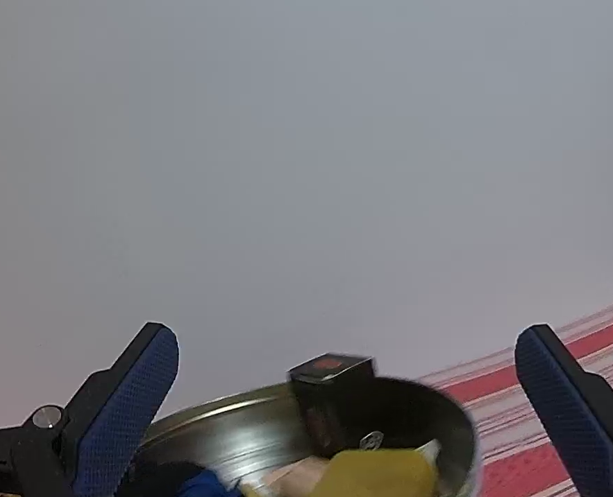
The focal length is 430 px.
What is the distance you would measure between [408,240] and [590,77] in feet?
1.288

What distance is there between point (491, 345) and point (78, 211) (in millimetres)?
545

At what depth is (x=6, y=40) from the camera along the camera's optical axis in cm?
43.2

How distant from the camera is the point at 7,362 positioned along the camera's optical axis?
0.467 meters

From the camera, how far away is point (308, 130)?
47.8cm

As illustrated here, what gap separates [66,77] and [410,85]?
438 millimetres

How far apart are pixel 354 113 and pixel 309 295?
21.9 cm

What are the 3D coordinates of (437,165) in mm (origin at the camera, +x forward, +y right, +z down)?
(493, 158, -99)

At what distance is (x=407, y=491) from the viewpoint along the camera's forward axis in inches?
8.29

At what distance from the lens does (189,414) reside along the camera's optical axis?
362 mm

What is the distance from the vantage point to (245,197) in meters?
0.478

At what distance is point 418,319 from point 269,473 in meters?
0.265

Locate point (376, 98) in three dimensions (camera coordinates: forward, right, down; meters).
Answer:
(0.481, 0.082, -0.178)

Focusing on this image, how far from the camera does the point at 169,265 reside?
18.76 inches

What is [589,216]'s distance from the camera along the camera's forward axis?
515mm

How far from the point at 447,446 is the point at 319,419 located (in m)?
0.099

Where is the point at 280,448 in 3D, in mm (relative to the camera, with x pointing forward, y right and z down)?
(364, -27, 185)

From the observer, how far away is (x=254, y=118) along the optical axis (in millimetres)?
472
